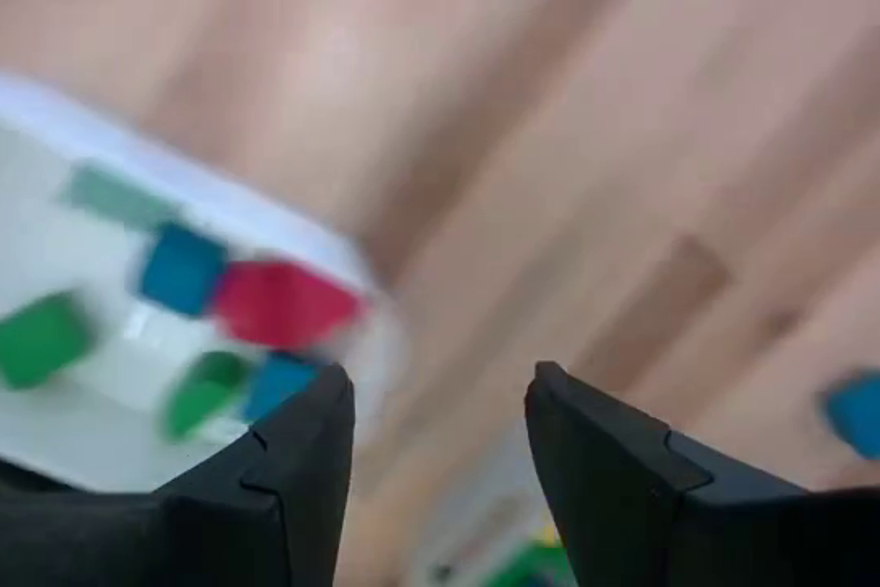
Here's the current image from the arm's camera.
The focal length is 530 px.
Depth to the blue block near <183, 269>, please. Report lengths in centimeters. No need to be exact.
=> 22 centimeters
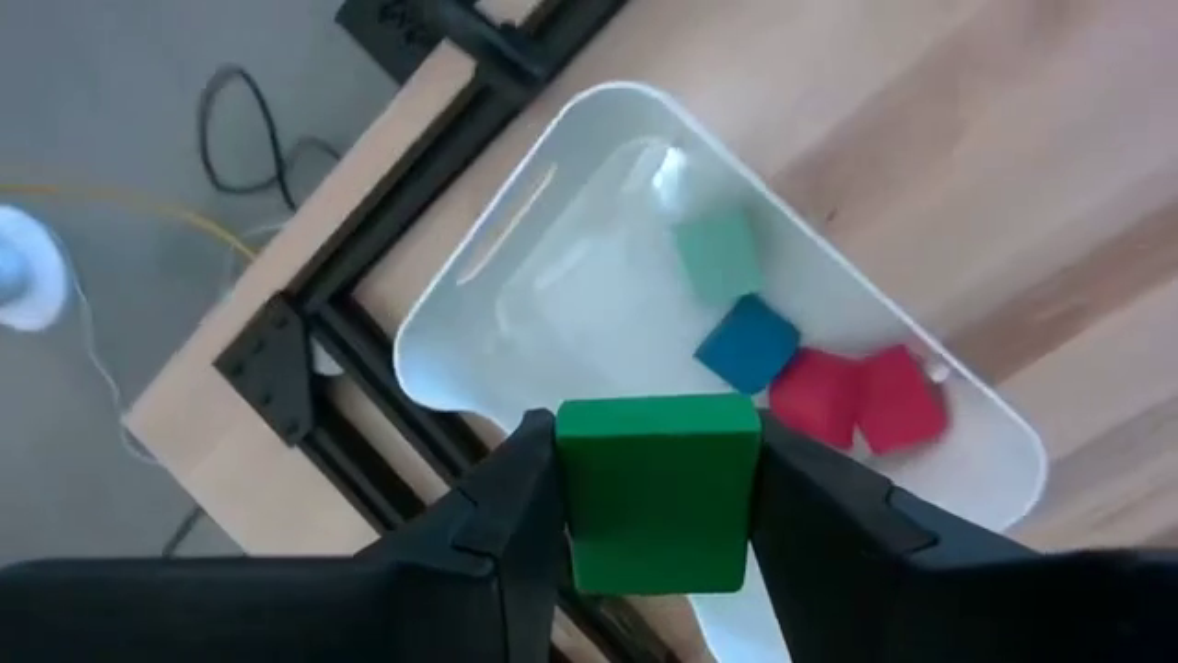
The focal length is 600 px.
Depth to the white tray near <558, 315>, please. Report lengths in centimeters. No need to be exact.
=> 29 centimeters
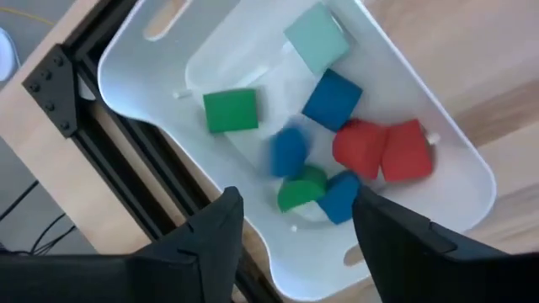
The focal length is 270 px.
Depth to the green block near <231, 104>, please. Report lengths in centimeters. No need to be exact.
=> 21 centimeters
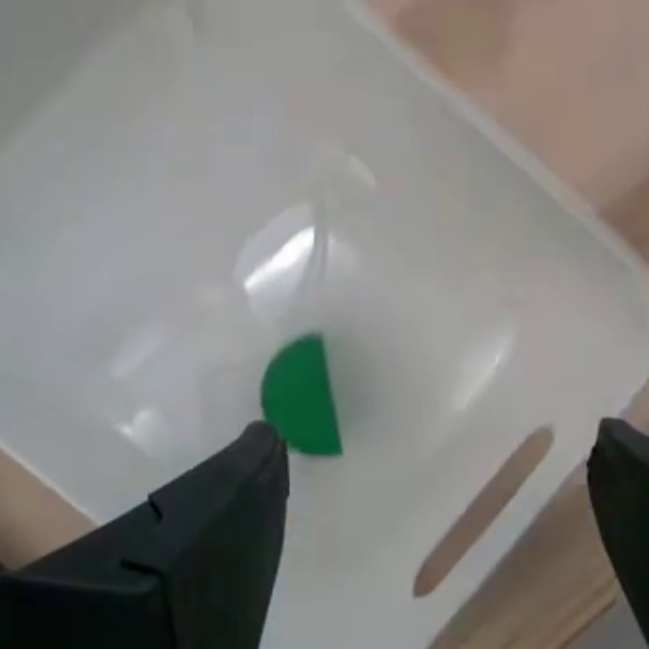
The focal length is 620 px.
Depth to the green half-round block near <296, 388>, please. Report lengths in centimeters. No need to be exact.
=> 22 centimeters
